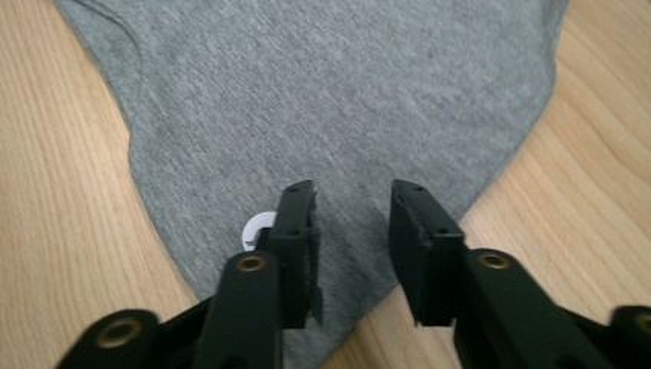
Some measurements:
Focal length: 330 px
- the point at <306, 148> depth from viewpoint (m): 0.125
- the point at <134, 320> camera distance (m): 0.056
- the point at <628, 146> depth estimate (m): 0.133
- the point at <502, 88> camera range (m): 0.139
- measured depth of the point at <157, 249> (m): 0.112
